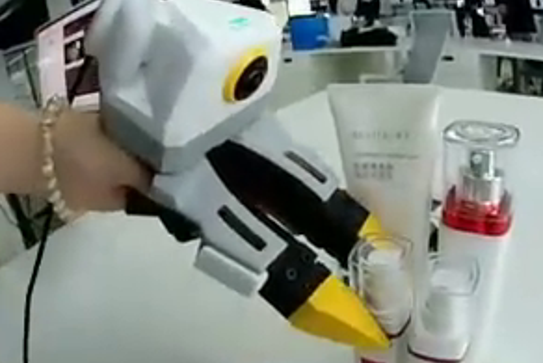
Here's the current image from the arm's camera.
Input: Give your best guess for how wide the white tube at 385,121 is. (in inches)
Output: approximately 1.9 in
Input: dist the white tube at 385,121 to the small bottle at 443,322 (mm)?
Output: approximately 106 mm
